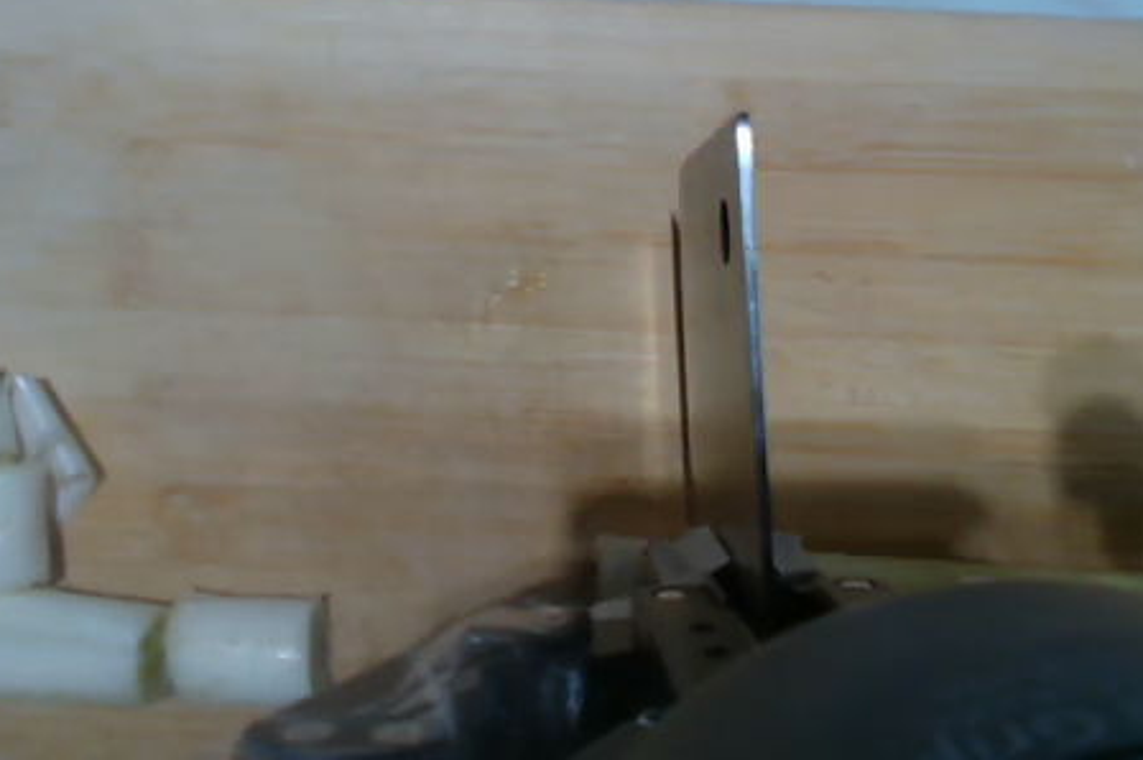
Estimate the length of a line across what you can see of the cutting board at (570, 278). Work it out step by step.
Physical size ≈ 13.5 cm
Endpoints: (558, 571), (583, 1)
Size in pixels = sqrt((583 - 558)^2 + (571 - 1)^2) = 571 px
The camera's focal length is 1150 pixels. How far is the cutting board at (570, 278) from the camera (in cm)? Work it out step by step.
Depth = focal length * physical size / size in pixels = 1150 * 13.5 / 571 = 27.2 cm
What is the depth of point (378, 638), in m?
0.273
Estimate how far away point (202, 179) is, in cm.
27.1
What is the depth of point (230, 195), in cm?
27.1
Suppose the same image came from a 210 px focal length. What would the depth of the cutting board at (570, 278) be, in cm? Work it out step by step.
Depth = focal length * physical size / size in pixels = 210 * 13.5 / 571 = 5.0 cm
